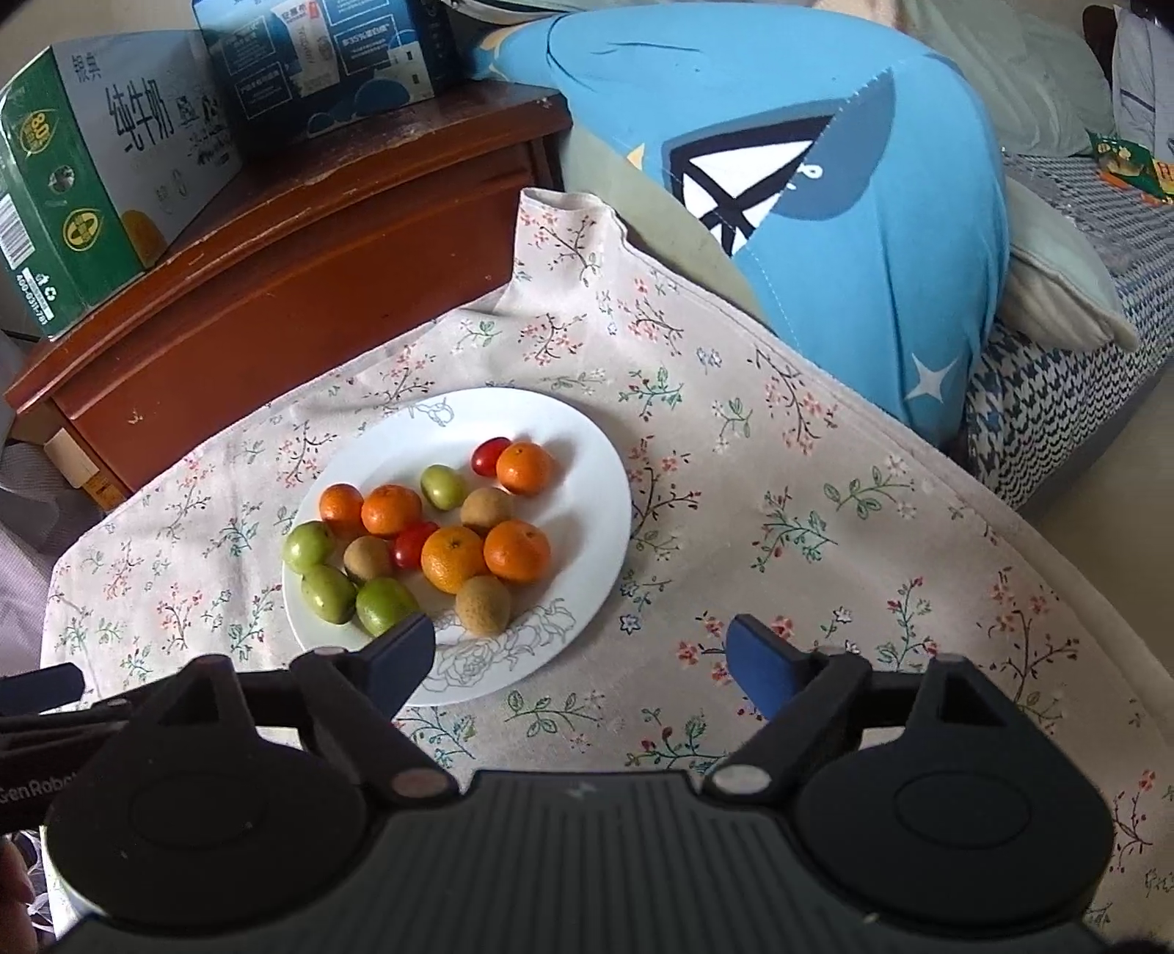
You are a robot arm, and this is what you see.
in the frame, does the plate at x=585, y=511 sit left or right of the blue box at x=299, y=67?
right

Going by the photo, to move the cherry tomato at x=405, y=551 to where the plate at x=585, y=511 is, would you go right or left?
right

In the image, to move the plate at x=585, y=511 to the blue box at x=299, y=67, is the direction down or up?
up

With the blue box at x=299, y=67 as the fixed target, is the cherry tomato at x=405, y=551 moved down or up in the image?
up

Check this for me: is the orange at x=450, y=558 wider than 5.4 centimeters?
no

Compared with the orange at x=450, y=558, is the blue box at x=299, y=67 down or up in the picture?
up

